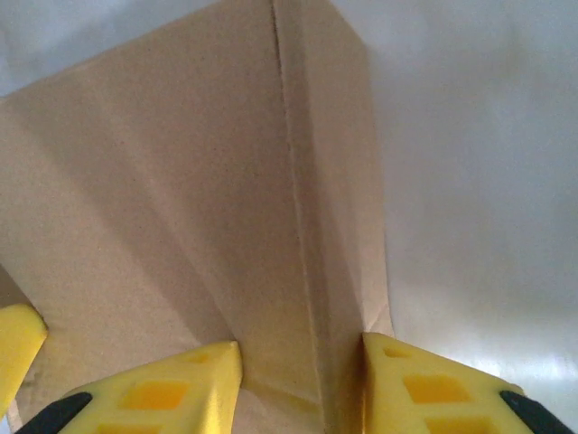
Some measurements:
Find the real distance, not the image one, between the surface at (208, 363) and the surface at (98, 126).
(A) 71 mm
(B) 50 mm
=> A
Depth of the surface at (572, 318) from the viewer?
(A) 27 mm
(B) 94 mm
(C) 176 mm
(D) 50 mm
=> B
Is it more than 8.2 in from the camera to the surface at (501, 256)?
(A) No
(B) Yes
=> A
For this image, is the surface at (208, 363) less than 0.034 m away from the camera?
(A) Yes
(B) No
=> B
